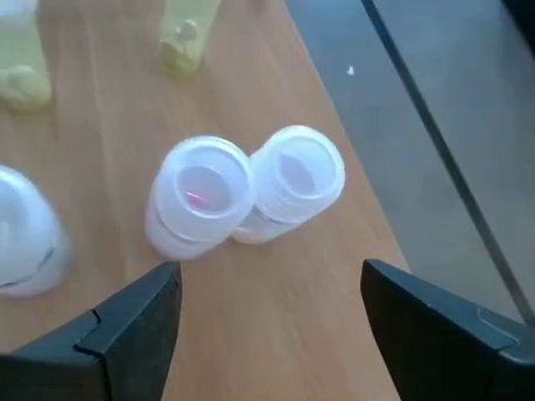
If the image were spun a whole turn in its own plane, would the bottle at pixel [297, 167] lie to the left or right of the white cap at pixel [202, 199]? Right
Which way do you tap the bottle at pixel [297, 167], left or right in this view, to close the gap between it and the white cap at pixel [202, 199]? Left
